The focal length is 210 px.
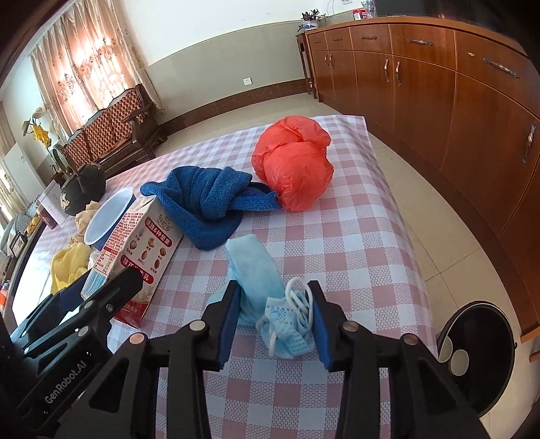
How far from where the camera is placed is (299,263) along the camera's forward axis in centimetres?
14.1

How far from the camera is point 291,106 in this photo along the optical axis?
177.3cm

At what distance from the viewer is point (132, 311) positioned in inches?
5.11

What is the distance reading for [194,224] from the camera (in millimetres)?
161

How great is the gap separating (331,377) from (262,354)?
0.138ft

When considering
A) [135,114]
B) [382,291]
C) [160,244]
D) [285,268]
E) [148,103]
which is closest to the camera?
[382,291]

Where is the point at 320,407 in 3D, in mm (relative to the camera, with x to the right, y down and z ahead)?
(26, 93, 78)

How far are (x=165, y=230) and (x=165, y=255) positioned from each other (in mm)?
22

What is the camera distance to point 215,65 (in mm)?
1670

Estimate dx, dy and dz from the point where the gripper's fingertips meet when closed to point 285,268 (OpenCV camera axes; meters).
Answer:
(0.008, -0.012, 0.012)

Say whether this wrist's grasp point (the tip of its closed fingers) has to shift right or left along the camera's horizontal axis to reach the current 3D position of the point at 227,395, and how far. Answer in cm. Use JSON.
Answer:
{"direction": "left", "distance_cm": 2.7}

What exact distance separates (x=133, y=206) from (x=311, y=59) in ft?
6.661

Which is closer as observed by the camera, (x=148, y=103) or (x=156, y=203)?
(x=156, y=203)

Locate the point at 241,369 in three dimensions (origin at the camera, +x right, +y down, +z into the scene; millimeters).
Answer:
(-18, 81, 103)

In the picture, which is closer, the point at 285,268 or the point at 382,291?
the point at 382,291

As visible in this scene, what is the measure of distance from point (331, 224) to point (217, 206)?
3.60 inches

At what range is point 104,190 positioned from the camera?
0.370 metres

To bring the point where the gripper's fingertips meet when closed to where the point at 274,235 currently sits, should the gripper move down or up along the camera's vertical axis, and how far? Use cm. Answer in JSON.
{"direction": "up", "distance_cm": 3.4}

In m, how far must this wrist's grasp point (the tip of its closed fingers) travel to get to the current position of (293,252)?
0.033

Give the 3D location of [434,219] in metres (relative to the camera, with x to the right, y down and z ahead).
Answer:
(0.635, -0.050, 0.626)

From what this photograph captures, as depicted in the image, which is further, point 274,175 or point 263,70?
point 263,70

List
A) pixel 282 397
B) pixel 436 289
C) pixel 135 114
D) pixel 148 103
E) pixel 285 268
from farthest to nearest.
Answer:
pixel 148 103, pixel 135 114, pixel 436 289, pixel 285 268, pixel 282 397

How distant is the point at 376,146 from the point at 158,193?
1.192 m

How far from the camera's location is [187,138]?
1857mm

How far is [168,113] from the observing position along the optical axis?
1.992 m

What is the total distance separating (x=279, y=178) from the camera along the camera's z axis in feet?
0.499

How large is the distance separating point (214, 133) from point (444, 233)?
189.8 centimetres
